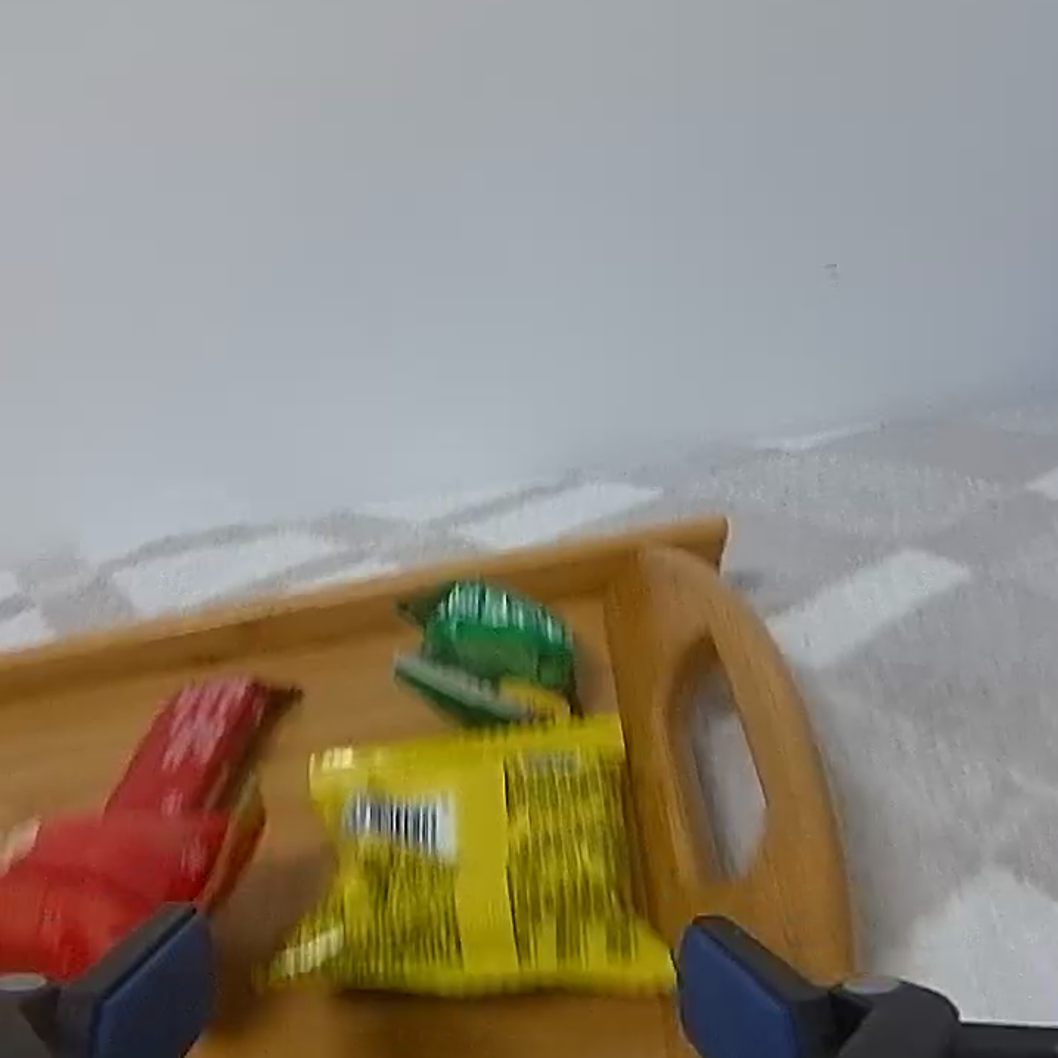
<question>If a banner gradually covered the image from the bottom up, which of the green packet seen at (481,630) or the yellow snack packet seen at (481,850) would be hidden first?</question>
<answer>the yellow snack packet</answer>
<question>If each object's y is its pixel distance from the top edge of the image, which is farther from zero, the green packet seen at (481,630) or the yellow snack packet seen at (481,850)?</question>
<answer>the yellow snack packet</answer>
